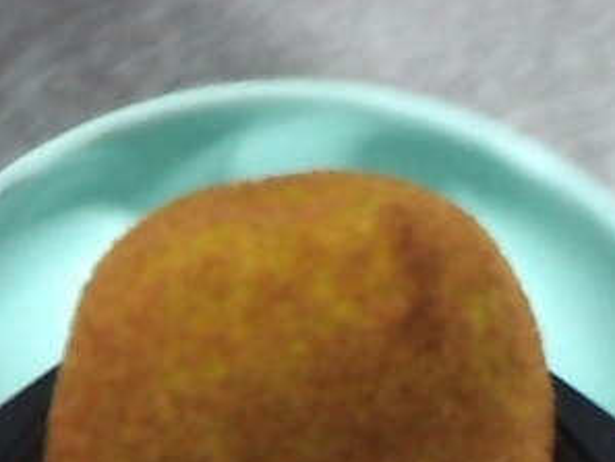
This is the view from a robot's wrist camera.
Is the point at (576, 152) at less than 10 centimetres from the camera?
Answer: no
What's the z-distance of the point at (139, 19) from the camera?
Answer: 16.6 centimetres
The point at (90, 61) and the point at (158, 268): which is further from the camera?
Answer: the point at (90, 61)
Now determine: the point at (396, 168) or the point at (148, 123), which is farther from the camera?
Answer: the point at (396, 168)
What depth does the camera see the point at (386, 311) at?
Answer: 8.7 centimetres
